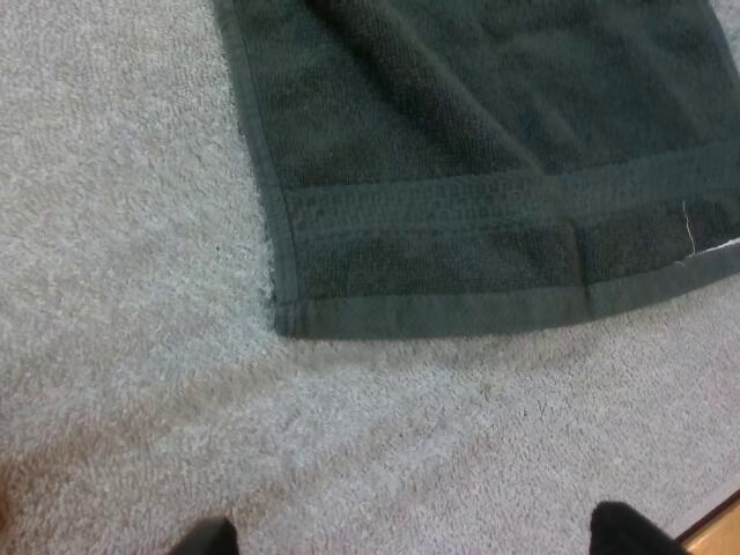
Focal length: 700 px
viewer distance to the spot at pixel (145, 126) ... 9.6 in
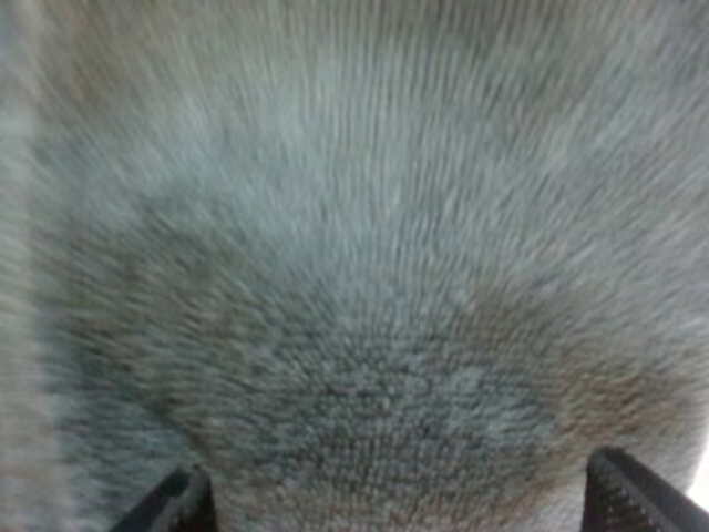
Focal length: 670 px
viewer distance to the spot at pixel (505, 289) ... 7.7 in
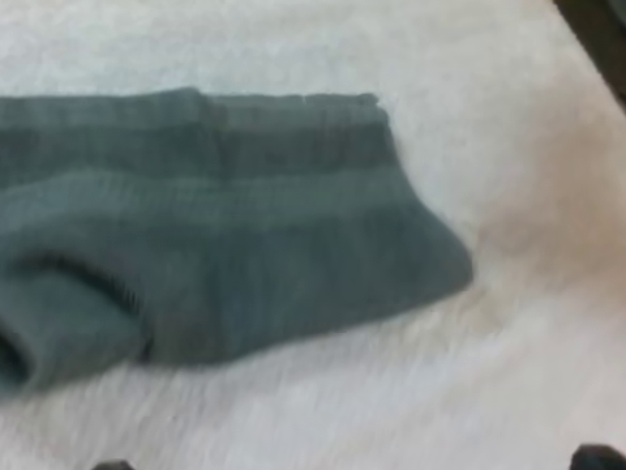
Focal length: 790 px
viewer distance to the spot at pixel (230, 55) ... 15.6 in
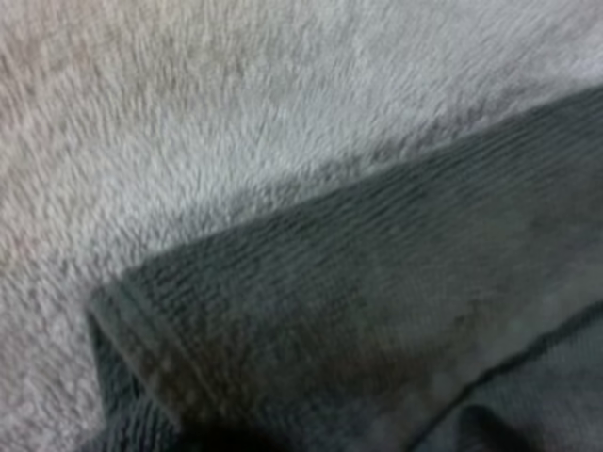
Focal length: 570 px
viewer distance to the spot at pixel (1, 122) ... 5.2 in
